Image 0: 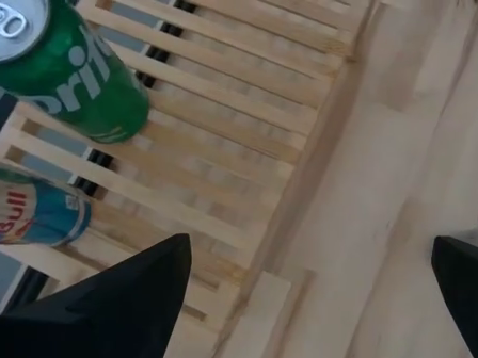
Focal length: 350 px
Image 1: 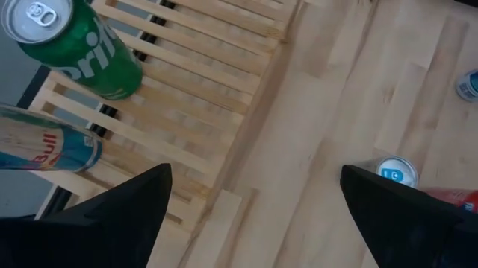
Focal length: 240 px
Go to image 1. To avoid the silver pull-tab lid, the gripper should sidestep right.
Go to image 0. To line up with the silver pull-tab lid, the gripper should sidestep left.
